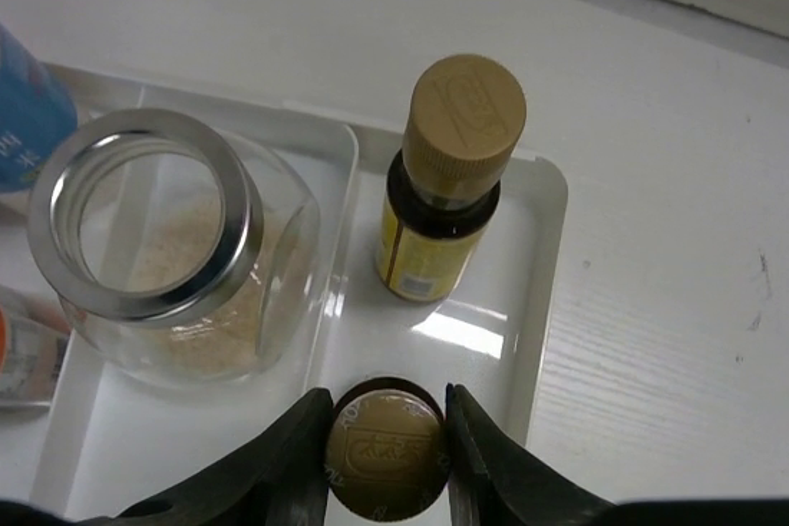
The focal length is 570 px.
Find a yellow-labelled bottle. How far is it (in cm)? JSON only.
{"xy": [466, 121], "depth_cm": 13.4}
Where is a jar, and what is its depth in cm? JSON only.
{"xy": [182, 278], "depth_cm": 16.8}
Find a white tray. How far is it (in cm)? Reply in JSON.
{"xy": [115, 440], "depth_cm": 26.1}
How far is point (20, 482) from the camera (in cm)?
25.7
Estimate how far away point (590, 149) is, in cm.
30.4
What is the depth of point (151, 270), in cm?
25.8
